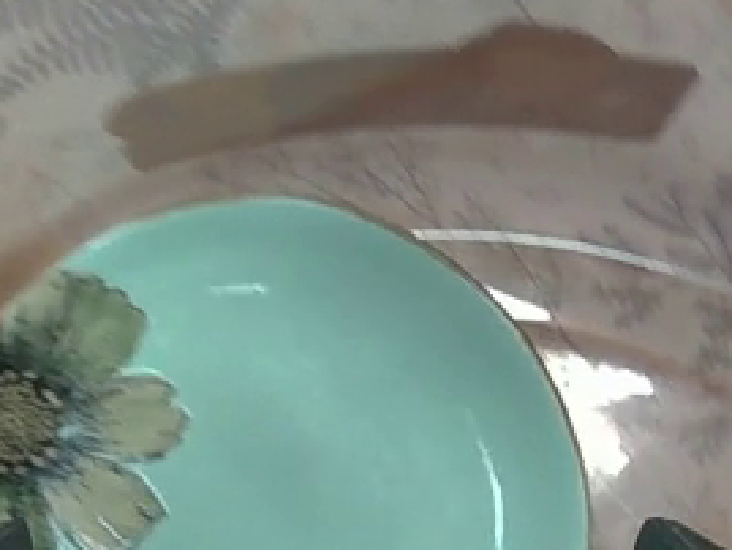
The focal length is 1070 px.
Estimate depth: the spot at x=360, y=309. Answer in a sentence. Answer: In camera coordinates, the spot at x=360, y=309 has a depth of 32.5 centimeters.
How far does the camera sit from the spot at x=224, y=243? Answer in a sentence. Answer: The spot at x=224, y=243 is at a depth of 32.2 centimeters.
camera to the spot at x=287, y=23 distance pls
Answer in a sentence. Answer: The camera sees the spot at x=287, y=23 at a depth of 23.4 centimeters.
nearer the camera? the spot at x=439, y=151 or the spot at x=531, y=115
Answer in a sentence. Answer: Depth-wise, of the spot at x=439, y=151 and the spot at x=531, y=115, the nearer is the spot at x=531, y=115.
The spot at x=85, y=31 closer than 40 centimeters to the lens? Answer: yes
